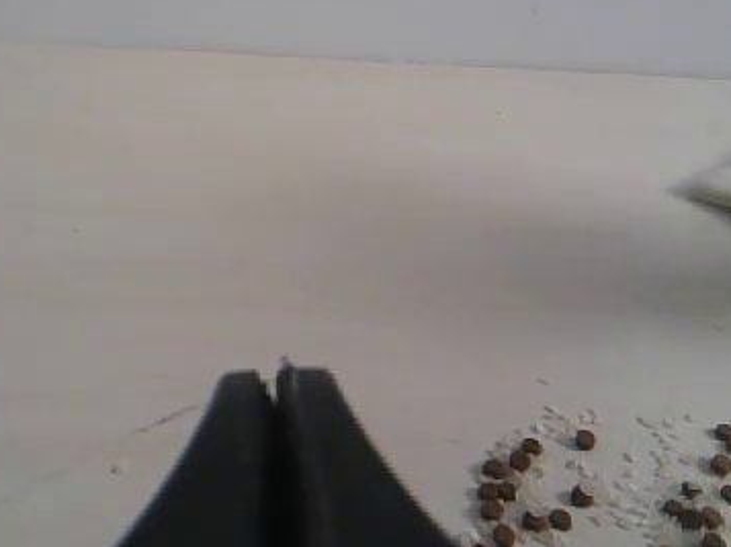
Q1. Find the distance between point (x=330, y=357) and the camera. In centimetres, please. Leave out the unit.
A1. 43.8

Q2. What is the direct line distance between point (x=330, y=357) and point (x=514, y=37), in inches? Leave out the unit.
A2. 13.7

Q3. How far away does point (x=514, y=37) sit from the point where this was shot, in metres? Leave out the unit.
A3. 0.698

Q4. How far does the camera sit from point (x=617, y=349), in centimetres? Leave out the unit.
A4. 46.9

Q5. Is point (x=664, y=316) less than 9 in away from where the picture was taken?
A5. no

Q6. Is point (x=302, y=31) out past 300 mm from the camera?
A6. yes

